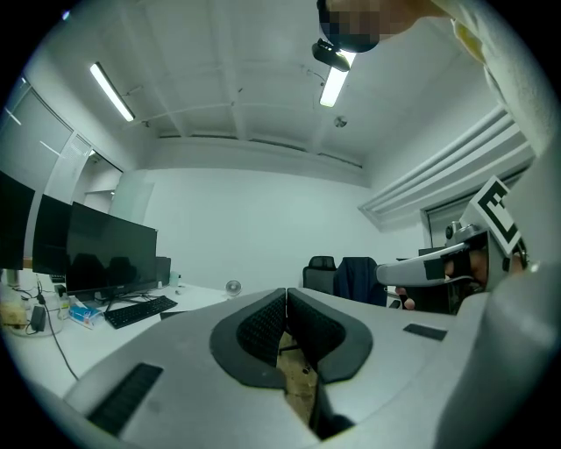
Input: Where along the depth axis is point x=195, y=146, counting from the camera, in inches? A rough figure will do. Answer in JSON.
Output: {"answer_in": 95}
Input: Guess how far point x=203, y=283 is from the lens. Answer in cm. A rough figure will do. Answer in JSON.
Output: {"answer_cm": 165}
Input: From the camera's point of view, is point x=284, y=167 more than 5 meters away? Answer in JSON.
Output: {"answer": false}
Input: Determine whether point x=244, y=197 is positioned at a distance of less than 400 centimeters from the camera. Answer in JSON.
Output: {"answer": true}
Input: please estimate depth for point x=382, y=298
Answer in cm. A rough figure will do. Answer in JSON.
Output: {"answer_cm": 81}
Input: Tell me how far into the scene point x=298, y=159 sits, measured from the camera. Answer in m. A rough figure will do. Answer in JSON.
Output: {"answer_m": 2.51}
